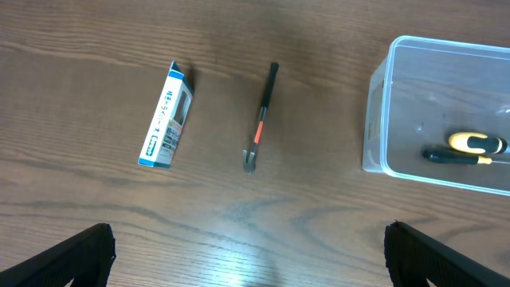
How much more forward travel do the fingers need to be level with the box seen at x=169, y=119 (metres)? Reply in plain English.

Depth-wise, along the approach, the box seen at x=169, y=119 lies in front of the fingers by 0.256 m.

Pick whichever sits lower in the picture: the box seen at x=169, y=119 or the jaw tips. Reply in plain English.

The jaw tips are lower in the picture.

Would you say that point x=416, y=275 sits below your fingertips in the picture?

Yes.

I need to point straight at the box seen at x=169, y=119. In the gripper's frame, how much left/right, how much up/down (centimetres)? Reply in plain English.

To line the gripper up with the box seen at x=169, y=119 in its own frame, it should move 11.7 cm left and 5.1 cm down.

